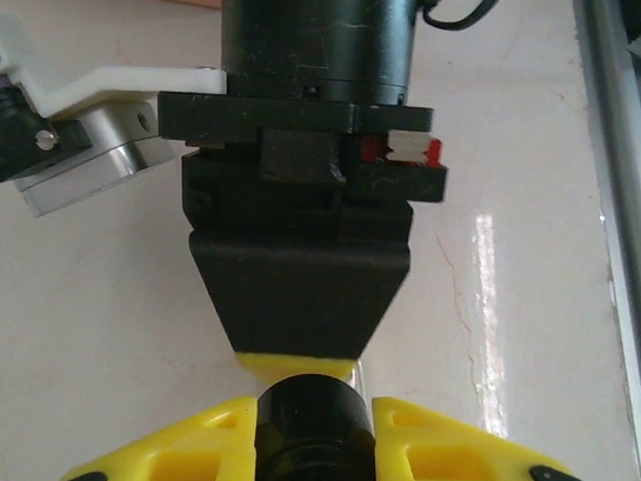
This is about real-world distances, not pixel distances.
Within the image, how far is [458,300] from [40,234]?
198mm

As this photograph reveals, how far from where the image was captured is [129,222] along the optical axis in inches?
8.59

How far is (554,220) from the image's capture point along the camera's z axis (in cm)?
23.5

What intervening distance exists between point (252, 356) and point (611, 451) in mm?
167

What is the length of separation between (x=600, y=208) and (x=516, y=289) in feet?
0.221

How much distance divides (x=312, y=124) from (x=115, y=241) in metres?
0.152

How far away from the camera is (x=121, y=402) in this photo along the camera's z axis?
18.9 centimetres

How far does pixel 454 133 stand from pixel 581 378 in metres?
0.134

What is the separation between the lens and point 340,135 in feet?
0.335

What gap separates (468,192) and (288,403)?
0.594 ft

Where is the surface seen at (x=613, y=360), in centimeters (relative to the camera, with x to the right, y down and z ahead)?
(13.3, 5.5, 21.1)

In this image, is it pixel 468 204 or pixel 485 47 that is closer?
pixel 468 204

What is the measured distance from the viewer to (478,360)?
206 mm

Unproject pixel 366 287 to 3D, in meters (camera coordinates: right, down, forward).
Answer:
(0.012, 0.012, 0.123)

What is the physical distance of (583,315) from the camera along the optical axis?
0.714 ft

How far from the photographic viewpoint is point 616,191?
24.6cm

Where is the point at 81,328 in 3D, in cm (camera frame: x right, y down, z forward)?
(-10.5, 3.9, 19.9)

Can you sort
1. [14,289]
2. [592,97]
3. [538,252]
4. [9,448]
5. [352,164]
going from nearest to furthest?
1. [352,164]
2. [9,448]
3. [14,289]
4. [538,252]
5. [592,97]

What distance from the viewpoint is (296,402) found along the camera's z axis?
0.277ft

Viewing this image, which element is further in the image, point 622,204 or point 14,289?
point 622,204

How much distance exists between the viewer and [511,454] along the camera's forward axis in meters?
0.067

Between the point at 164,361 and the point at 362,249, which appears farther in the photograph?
the point at 164,361

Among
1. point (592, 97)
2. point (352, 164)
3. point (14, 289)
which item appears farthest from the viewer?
point (592, 97)
